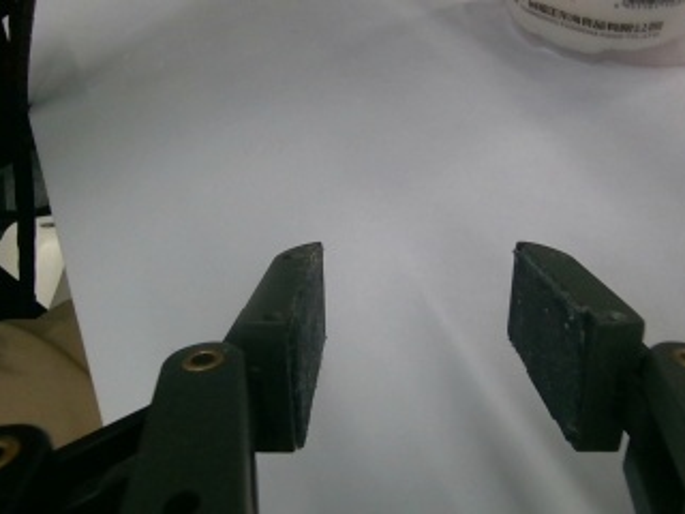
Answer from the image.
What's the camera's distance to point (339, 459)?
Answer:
About 15.8 centimetres
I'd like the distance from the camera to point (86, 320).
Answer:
About 21.9 centimetres
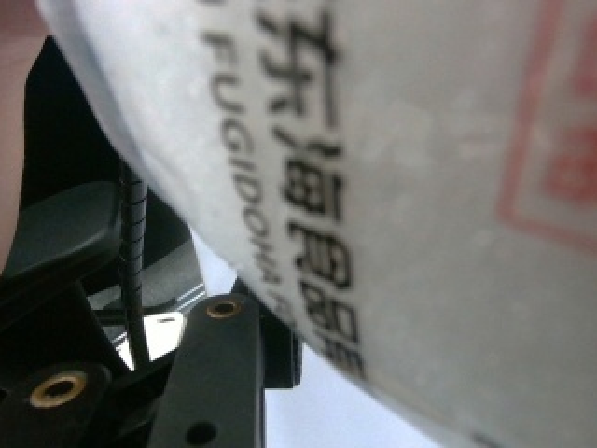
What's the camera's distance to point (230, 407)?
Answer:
About 6.5 centimetres
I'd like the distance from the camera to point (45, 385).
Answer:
About 7.4 centimetres
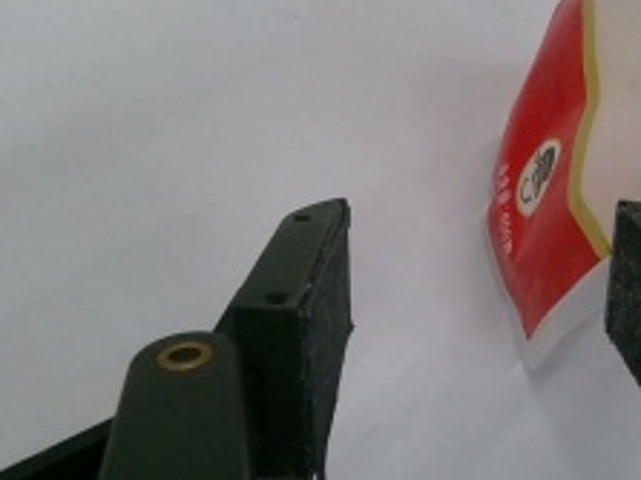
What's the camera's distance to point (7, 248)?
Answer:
About 18.4 centimetres
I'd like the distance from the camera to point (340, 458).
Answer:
About 16.3 centimetres
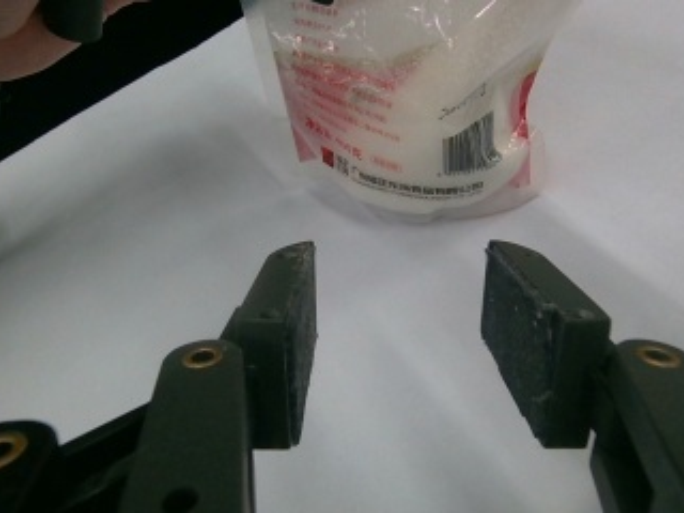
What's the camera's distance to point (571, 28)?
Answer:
About 26.8 centimetres
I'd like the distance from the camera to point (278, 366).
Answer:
About 7.4 centimetres
